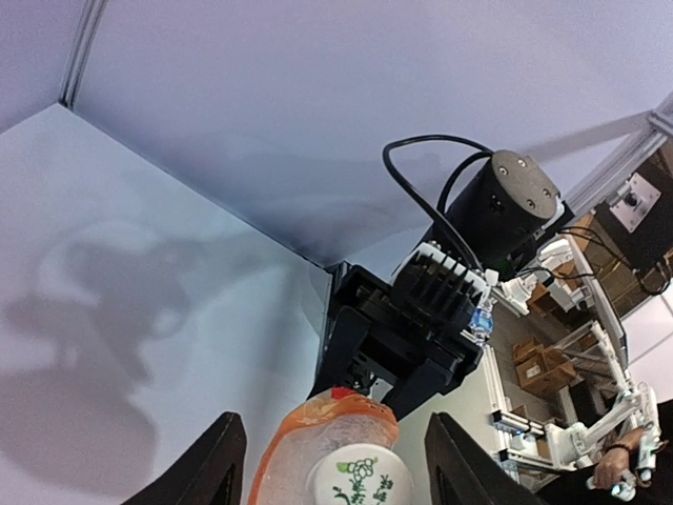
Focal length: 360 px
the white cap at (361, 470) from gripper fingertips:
14 mm.
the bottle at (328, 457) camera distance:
88 mm.
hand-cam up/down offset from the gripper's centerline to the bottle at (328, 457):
3 mm down.
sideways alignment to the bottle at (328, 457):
2 mm left.
